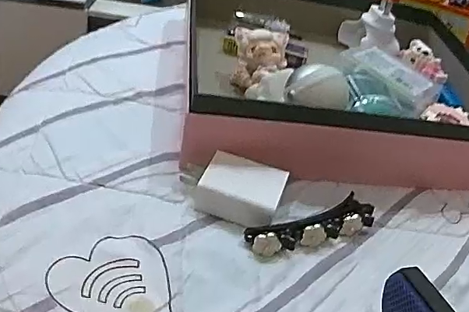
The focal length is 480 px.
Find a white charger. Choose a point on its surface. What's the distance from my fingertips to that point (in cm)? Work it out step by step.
Where the fingertips would meet: pixel (178, 258), depth ≈ 13.1 cm
White charger: pixel (240, 191), depth ≈ 28.0 cm
Forward = object depth - fingertip depth = 28.0 - 13.1 = 14.9 cm
Right of the fingertips ≈ 3.6 cm
Down from the fingertips ≈ -0.1 cm
Total distance = √(forward² + right² + down²) = √(14.9² + 3.6² + (-0.1)²) = 15.3 cm
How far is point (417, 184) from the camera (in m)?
0.327
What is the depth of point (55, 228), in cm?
26.2
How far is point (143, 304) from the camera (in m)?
0.232
